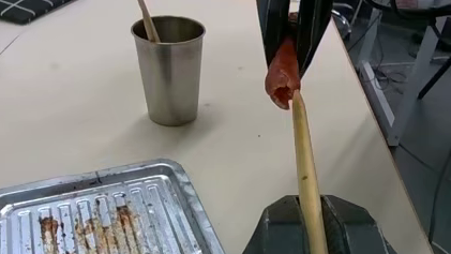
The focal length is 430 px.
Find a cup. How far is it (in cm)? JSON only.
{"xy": [169, 68], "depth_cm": 36.4}
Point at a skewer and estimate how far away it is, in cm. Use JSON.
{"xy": [309, 185], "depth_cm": 9.7}
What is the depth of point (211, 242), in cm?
27.8
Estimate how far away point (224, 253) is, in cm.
27.0
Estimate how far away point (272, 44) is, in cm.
18.5
